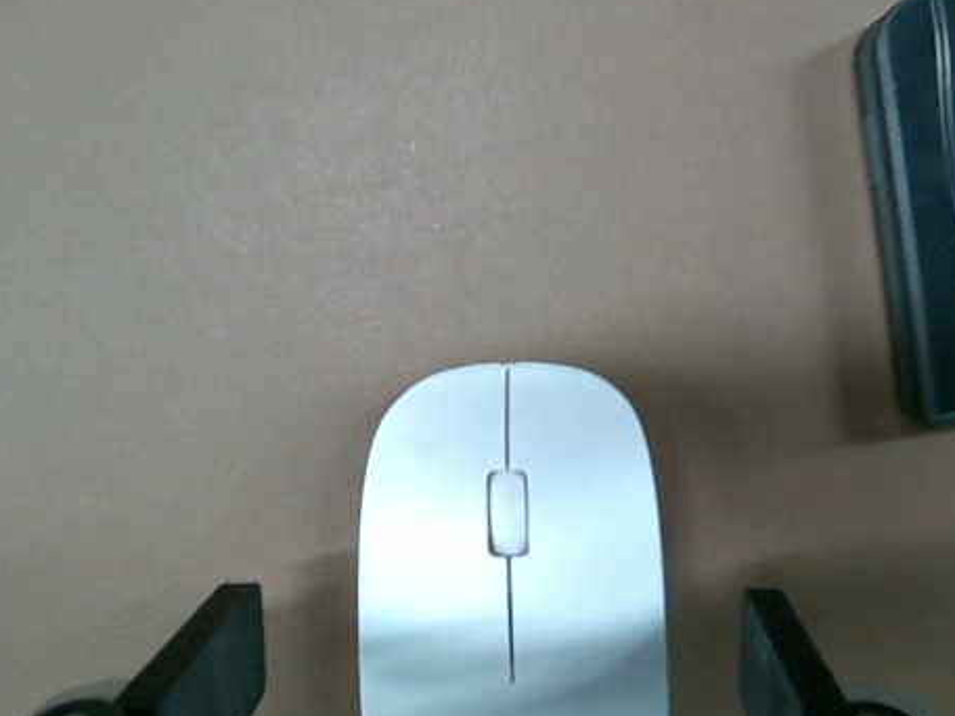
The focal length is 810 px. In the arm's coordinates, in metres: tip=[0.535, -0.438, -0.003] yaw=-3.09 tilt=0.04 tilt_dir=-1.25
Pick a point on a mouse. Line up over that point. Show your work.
Mouse: at (514, 608)
Going straight down, the gripper lands at: (504, 606)
Error right in the picture ≈ 0.004 m
Error up in the picture ≈ 0.009 m
Picture right, in the arm's axes = (cos(yaw), sin(yaw)) = (cos(-3.09), sin(-3.09)) = (-0.999, -0.052)
Picture up, in the arm's axes = (-sin(yaw), cos(yaw)) = (0.052, -0.999)
Move = error right × picture right + error up × picture up = 0.004 × (-0.999, -0.052) + 0.009 × (0.052, -0.999) = (-0.004, -0.009) m
New position = tip + move = (0.535, -0.438) + (-0.004, -0.009) = (0.531, -0.447) m
Length of the move = √((-0.004)² + (-0.009)²) = 0.010 m
Lined up already (within 0.02 m)? 0.010 < 0.02, so yes
